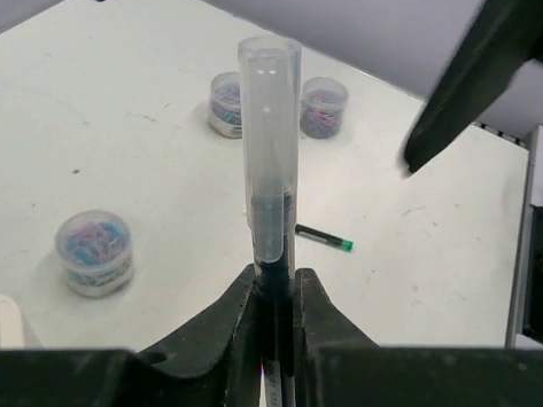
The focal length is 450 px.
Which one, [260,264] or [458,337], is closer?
[260,264]

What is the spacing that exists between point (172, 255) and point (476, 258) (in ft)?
1.127

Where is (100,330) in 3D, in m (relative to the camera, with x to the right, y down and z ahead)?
(-0.145, 0.109, 0.386)

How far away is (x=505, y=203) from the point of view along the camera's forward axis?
1.900 ft

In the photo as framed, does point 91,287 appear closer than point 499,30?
No

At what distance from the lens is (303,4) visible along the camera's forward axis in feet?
2.377

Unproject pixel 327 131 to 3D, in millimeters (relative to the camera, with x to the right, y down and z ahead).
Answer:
(72, -92, 579)

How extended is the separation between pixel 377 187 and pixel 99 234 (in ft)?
1.062

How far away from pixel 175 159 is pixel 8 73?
0.229 meters

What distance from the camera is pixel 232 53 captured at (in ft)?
2.184

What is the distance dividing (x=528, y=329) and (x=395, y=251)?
16.1 centimetres

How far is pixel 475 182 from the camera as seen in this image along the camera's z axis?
0.593 metres

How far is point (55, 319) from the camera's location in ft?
1.266

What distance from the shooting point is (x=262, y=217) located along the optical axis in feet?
0.330

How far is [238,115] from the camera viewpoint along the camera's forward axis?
531 mm

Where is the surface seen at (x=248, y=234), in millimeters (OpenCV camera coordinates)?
(-24, 33, 475)

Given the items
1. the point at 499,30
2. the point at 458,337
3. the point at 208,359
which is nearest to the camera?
the point at 208,359

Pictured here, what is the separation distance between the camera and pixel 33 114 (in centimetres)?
52.3

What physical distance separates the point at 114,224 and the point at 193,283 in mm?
91

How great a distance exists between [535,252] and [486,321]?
0.127m

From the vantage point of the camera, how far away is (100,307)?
15.68 inches

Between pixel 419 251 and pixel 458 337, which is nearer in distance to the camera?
pixel 458 337

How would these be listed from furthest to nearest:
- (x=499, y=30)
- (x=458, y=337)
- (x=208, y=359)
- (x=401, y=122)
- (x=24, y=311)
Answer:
(x=401, y=122) → (x=458, y=337) → (x=24, y=311) → (x=499, y=30) → (x=208, y=359)
